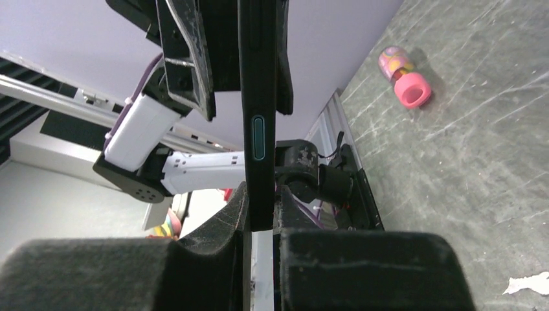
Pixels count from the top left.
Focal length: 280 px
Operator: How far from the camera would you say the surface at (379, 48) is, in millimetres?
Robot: 576 mm from the camera.
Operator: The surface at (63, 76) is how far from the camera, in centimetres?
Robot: Roughly 73.6 cm from the viewpoint.
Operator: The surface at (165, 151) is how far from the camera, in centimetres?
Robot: 49.3 cm or so.
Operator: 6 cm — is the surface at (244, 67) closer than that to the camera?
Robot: No
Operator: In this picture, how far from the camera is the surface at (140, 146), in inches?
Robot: Close to 15.9 in.
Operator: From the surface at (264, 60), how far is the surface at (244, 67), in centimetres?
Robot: They're about 0.7 cm apart.
